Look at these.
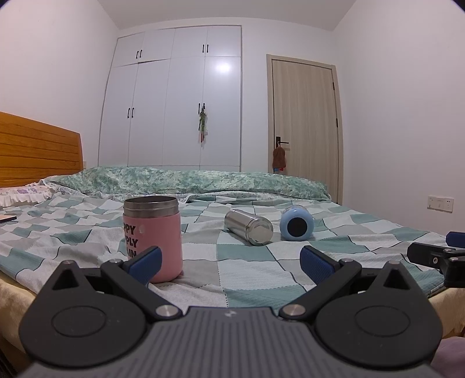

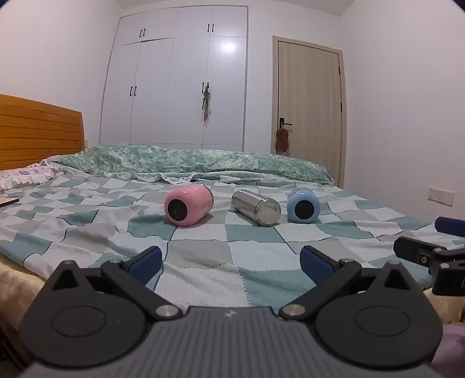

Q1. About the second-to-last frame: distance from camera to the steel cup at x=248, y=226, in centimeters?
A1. 44.9

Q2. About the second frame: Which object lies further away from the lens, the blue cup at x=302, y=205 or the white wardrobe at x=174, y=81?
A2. white wardrobe

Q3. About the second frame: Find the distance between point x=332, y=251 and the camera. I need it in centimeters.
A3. 31.4

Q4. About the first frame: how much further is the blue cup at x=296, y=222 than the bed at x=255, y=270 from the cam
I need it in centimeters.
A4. 15.7

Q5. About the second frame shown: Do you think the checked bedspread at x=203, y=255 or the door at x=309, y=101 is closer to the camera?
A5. checked bedspread

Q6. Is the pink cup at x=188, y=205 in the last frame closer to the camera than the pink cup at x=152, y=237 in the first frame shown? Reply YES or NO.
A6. NO

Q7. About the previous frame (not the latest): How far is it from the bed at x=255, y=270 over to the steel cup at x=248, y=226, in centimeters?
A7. 15.1

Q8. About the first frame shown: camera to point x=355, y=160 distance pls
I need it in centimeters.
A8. 205.4

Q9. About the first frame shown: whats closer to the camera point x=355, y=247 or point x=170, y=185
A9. point x=355, y=247

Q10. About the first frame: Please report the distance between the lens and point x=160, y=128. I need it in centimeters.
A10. 219.8

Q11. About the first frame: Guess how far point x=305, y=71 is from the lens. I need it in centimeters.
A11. 219.3

